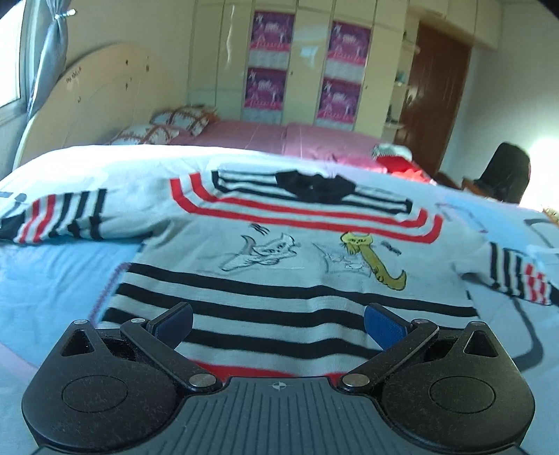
Please compute the straight-line distance between the small striped sweater @ x=287, y=266 and the brown door @ x=433, y=95. Tell me briefly.
3.522 m or so.
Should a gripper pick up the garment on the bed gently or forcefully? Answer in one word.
Gently
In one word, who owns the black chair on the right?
Unknown
camera to the small striped sweater @ x=287, y=266 distance pls
Tell me briefly.
The camera is 0.297 m from the small striped sweater @ x=287, y=266.
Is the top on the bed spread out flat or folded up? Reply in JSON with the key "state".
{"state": "spread out flat"}
